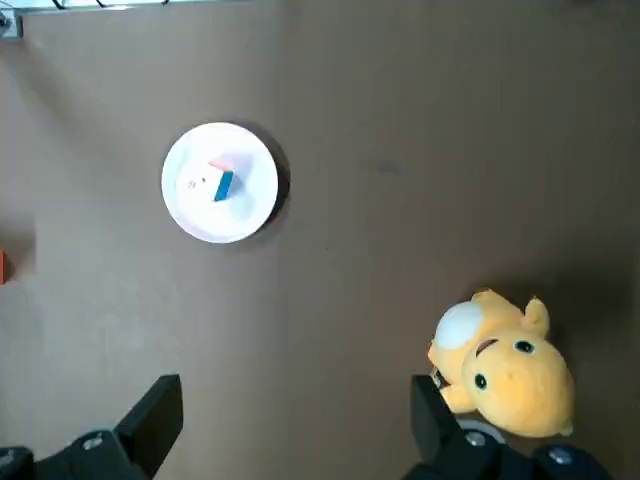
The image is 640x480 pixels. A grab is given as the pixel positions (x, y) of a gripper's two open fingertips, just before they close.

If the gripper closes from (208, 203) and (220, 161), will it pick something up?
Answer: Yes

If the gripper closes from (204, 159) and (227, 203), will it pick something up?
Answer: Yes

